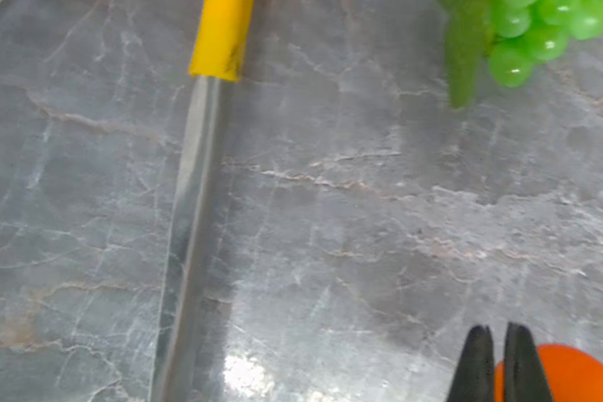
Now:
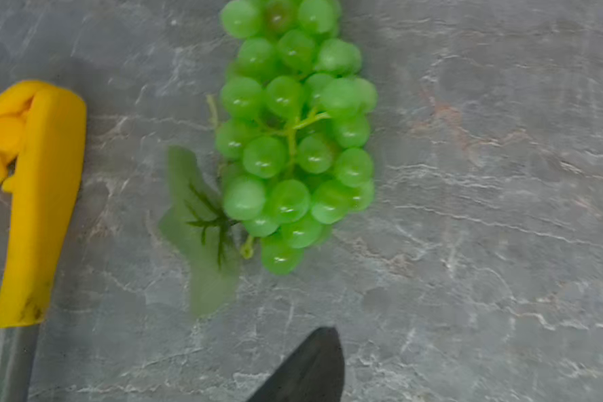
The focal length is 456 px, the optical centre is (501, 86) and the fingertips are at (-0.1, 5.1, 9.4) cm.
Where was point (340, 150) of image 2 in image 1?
out of view
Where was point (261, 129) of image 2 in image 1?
out of view
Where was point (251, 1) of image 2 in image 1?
out of view
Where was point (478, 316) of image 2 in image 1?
out of view
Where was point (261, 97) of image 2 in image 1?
out of view
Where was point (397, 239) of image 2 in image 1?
out of view
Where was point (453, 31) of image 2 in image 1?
out of view
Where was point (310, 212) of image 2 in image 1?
[571, 19]
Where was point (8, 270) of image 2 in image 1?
[208, 7]
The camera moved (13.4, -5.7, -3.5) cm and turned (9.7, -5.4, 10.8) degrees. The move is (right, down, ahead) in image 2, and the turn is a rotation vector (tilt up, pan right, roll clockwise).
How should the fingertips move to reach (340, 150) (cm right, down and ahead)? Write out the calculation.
Same point in image 1: out of view, so can't triangulate
Depth ≈ 22.7 cm
Right of the camera ≈ -8.0 cm
Down from the camera ≈ 3.0 cm
Offset = (right, down, depth) − fingertips = (-8.0, 3.0, 22.7) − (-0.1, 5.1, 9.4) = (-7.9, -2.1, 13.3) cm
If I closed now, would that point be between the fingertips? no
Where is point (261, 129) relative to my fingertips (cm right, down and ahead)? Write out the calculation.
Same point in image 1: out of view, so can't triangulate
Depth ≈ 21.8 cm
Right of the camera ≈ -11.5 cm
Down from the camera ≈ 1.9 cm
Offset = (right, down, depth) − fingertips = (-11.5, 1.9, 21.8) − (-0.1, 5.1, 9.4) = (-11.4, -3.2, 12.4) cm
If I closed now, would that point be between the fingertips? no
